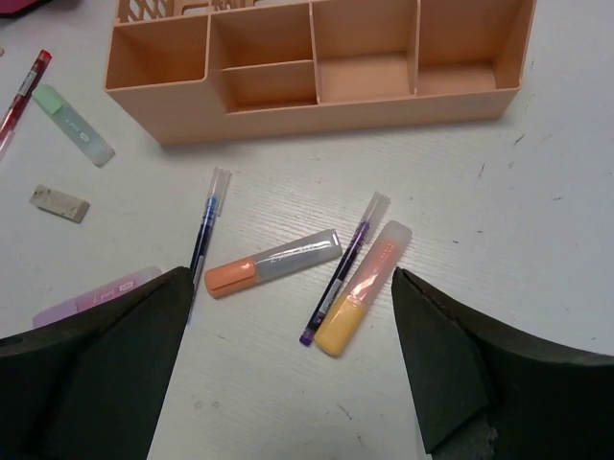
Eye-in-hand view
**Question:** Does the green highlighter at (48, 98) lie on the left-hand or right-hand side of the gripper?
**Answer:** left

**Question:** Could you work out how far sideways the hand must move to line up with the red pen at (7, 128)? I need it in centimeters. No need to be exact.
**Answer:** 32 centimeters to the left

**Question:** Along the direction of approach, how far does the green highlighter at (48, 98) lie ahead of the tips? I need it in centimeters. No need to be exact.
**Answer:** 27 centimeters

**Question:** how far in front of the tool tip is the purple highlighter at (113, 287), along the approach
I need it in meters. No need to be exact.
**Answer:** 0.09 meters

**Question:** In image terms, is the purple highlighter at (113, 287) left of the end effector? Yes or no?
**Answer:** yes

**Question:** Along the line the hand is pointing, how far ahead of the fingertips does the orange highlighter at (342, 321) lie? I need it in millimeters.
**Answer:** 49 millimeters

